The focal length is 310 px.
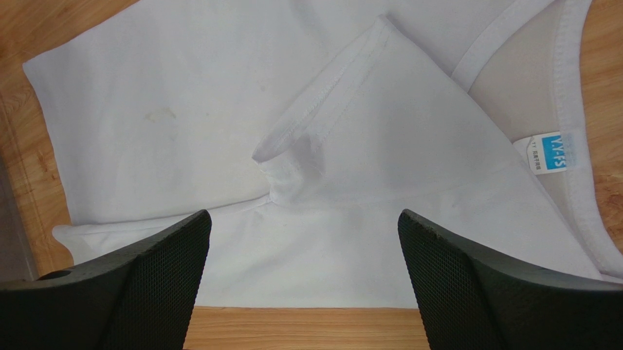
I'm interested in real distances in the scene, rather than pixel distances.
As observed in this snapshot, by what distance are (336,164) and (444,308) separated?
17.2 cm

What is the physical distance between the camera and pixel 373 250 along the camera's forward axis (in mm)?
257

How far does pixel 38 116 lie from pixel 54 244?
0.640ft

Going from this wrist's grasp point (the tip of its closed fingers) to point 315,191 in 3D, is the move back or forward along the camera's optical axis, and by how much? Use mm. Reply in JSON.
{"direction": "forward", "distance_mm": 123}

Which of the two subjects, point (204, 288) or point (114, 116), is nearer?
point (204, 288)

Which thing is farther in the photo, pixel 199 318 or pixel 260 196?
pixel 199 318

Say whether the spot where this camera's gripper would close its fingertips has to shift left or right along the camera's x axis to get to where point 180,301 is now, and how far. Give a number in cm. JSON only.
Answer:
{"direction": "left", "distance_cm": 4.4}

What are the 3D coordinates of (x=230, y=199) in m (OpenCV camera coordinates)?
(-0.077, 0.025, 0.314)

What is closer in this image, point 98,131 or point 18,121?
point 98,131

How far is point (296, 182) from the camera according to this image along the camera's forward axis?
0.279 m

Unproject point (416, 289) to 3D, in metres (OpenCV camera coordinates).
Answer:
(0.043, 0.045, 0.123)

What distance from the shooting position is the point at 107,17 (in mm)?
353

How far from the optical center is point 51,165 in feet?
1.475

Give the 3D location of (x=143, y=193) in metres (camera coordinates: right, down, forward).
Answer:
(-0.194, 0.023, 0.371)

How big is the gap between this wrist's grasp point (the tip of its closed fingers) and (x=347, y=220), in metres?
0.120

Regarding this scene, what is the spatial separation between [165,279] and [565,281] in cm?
10.4

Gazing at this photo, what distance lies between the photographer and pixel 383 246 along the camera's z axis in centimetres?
25.3

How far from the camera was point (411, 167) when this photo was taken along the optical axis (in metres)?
0.234

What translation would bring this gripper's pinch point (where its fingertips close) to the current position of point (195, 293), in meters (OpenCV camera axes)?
(-0.043, 0.030, -0.027)

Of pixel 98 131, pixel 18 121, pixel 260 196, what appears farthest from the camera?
pixel 18 121

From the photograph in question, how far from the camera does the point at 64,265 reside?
477mm

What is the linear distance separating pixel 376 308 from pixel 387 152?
0.133 metres

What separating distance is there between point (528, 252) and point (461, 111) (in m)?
0.106

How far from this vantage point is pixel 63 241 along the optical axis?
0.468 metres

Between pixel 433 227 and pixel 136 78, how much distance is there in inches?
14.01

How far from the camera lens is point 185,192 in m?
0.340

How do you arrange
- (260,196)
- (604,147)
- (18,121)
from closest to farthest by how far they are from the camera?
(604,147), (260,196), (18,121)
